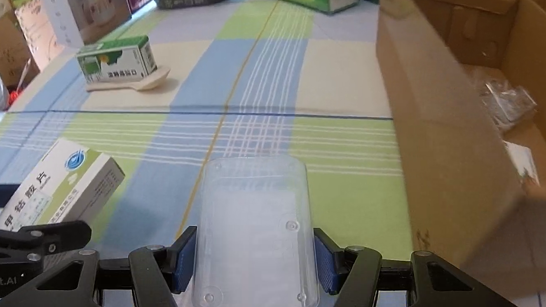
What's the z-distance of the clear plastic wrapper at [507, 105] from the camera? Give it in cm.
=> 25.9 centimeters
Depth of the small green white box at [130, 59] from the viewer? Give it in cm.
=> 37.5 centimeters
